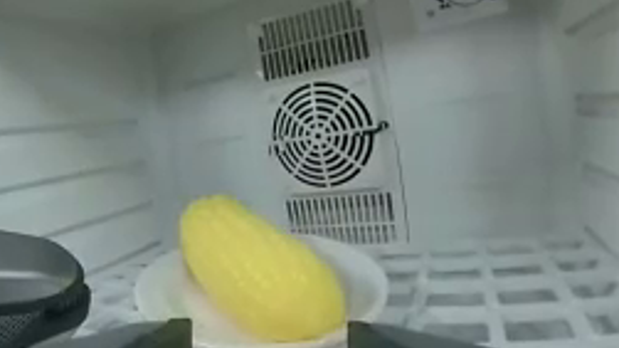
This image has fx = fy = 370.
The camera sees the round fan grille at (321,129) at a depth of 11.3 in.
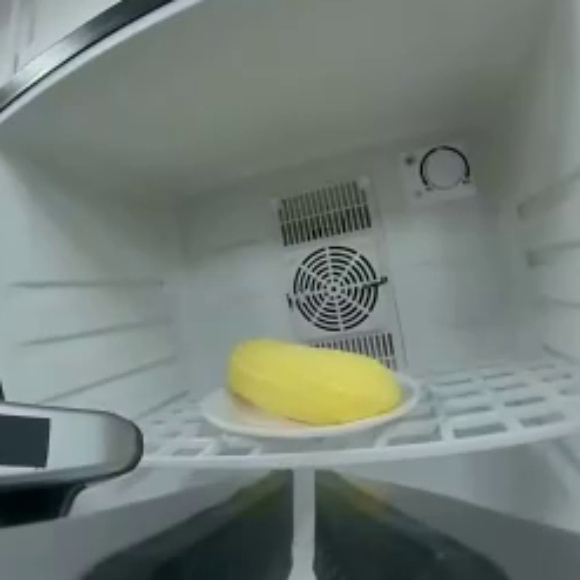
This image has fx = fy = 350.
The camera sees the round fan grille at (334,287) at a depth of 13.3 in.
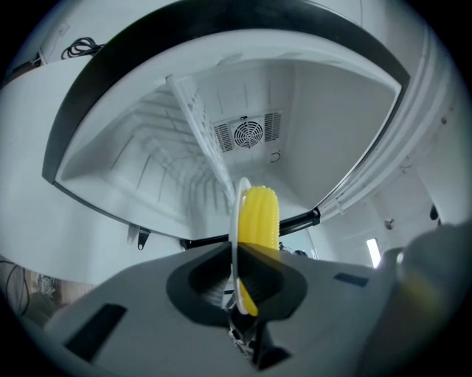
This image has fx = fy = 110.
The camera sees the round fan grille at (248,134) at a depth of 11.2 in.
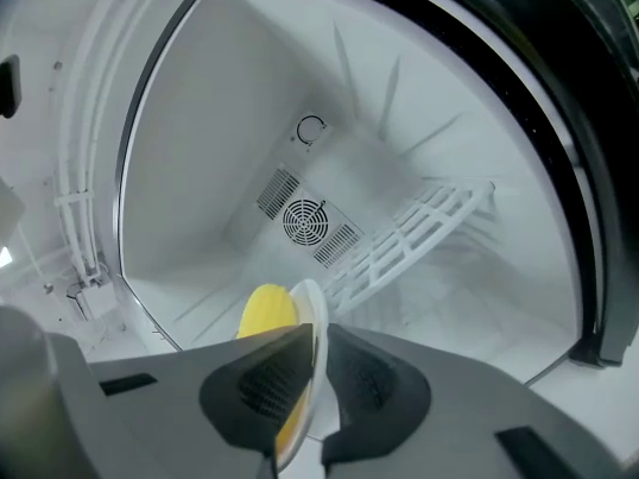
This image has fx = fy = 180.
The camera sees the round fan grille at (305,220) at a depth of 12.0 in.
